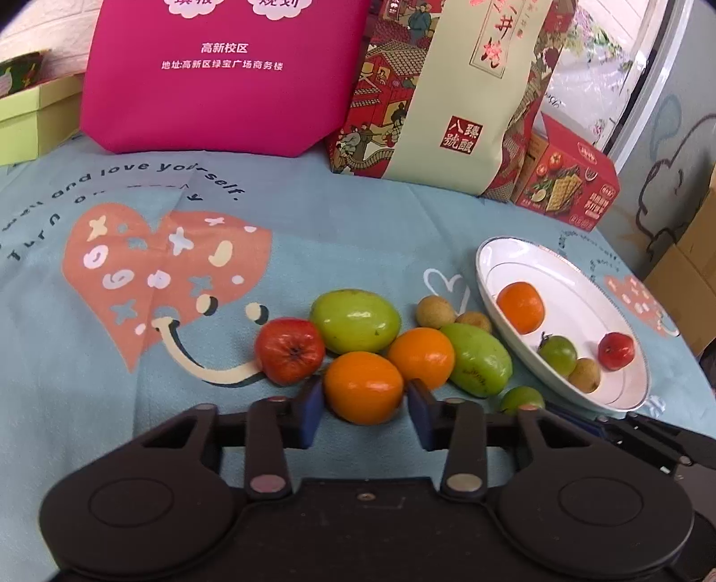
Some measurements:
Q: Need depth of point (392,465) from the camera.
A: 13.9 centimeters or so.
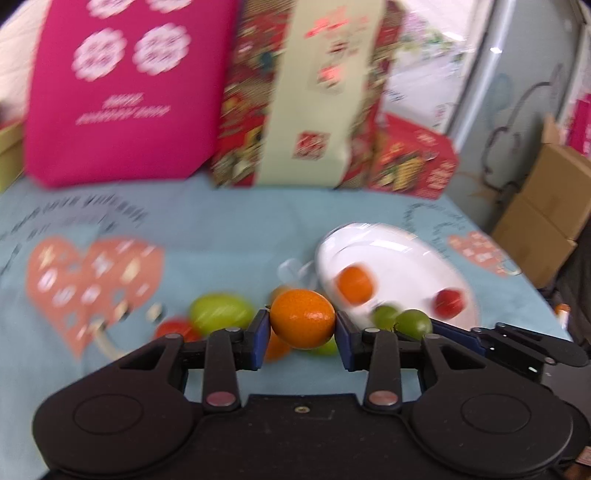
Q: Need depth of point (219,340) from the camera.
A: 9.2 centimeters or so.
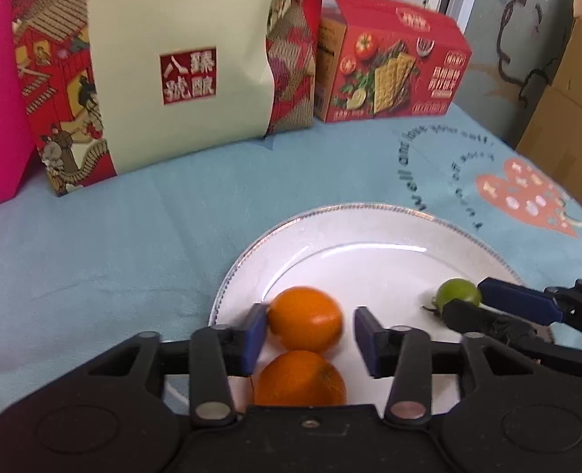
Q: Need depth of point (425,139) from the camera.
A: 34.8 centimeters or so.
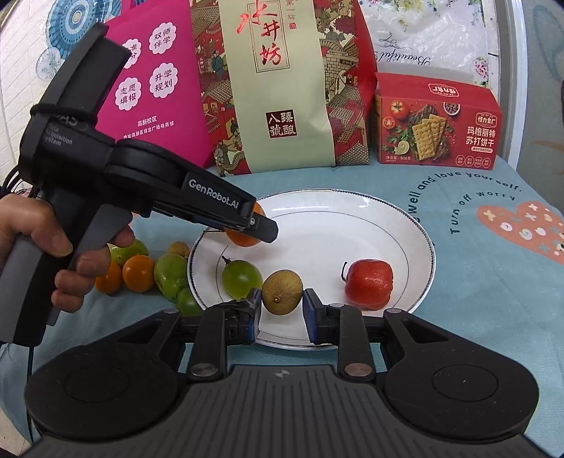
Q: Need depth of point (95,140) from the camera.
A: 9.4 centimeters or so.
